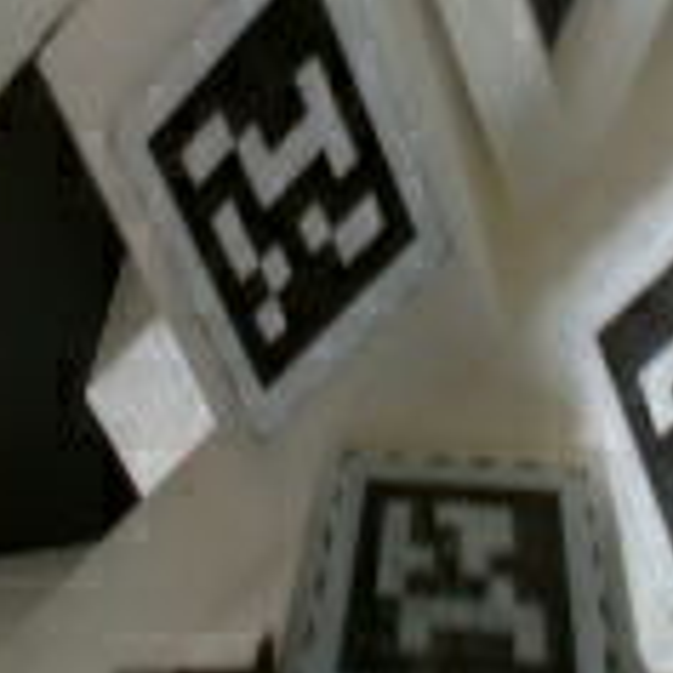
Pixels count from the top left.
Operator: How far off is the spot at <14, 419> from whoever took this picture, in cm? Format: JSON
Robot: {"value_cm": 22.4}
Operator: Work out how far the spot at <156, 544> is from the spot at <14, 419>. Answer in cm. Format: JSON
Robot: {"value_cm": 12.0}
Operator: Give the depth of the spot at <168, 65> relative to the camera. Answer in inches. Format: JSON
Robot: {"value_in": 3.5}
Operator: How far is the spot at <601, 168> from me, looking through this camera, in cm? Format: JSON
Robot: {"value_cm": 9.5}
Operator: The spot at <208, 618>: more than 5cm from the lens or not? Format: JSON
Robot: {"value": true}
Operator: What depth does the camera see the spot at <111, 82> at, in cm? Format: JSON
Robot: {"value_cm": 8.9}
